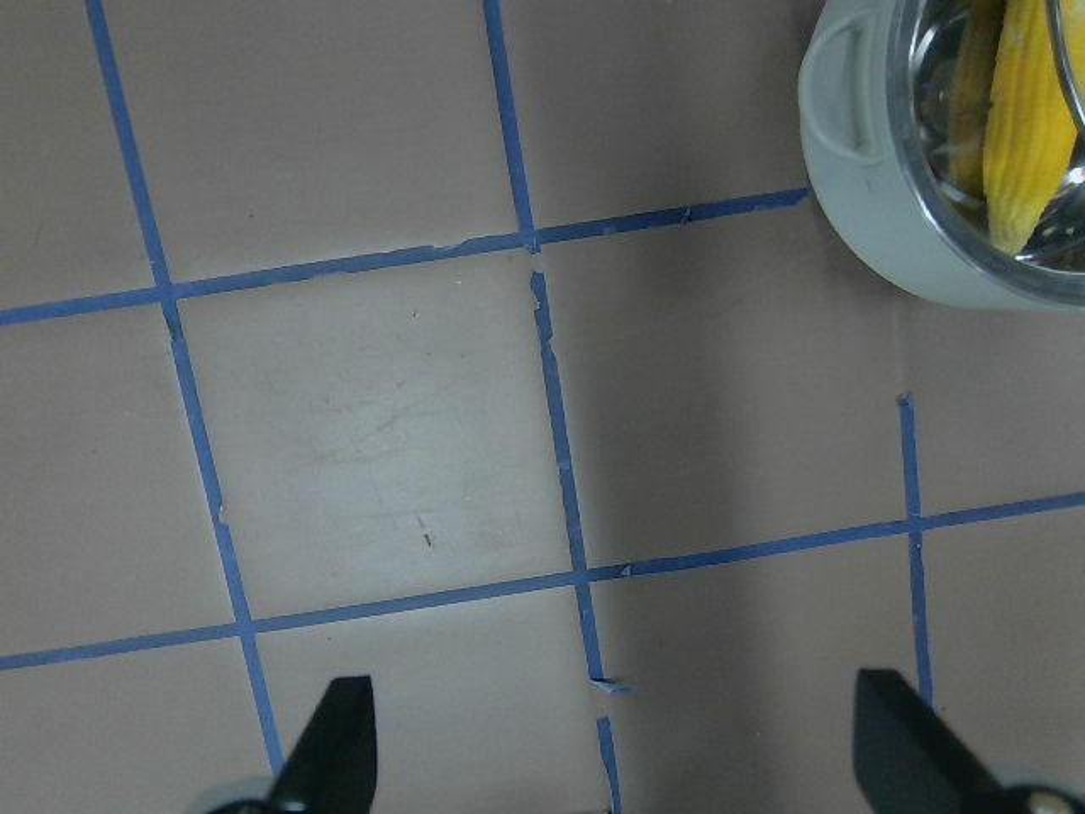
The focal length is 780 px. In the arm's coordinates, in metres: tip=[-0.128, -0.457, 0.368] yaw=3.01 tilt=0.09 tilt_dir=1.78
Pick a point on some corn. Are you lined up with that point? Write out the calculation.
Corn: pixel (1029, 126)
Where the gripper would land: (548, 387)
Offset right in the picture ≈ 0.263 m
Offset up in the picture ≈ 0.155 m
Picture right, in the arm's axes = (cos(yaw), sin(yaw)) = (cos(3.01), sin(3.01)) = (-0.991, 0.131)
Picture up, in the arm's axes = (-sin(yaw), cos(yaw)) = (-0.131, -0.991)
Move = offset right * picture right + offset up * picture up = 0.263 * (-0.991, 0.131) + 0.155 * (-0.131, -0.991) = (-0.281, -0.119) m
Target = tip + move = (-0.128, -0.457) + (-0.281, -0.119) = (-0.409, -0.576) m
Length of the move = sqrt((-0.281)^2 + (-0.119)^2) = 0.305 m
Lined up (within 0.02 m)? 0.305 >= 0.02, so no
